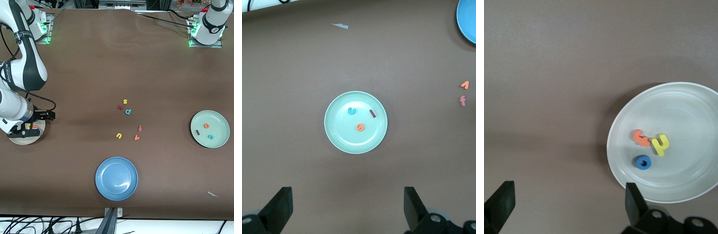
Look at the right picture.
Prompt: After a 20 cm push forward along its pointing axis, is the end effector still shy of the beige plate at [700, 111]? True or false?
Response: false

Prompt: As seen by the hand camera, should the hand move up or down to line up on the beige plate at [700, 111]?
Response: up

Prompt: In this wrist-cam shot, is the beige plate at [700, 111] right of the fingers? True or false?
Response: true

